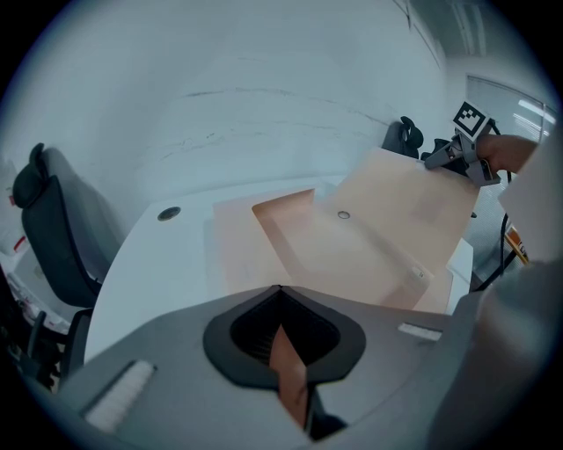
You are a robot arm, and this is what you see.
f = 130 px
In this image, the depth of pixel (193, 246) is roughly twenty-two centimetres.
Measured point to point, pixel (193, 246) and pixel (372, 211) are thirty-six centimetres apart.
The straight-line distance between pixel (306, 156) and pixel (226, 235) is forty-seven centimetres.
Along the camera's viewing axis, pixel (306, 156) is fifty centimetres out.
The image puts pixel (372, 211) at a depth of twenty-four centimetres.
Taking depth into account, pixel (202, 118) and pixel (249, 155) are nineteen centimetres apart.
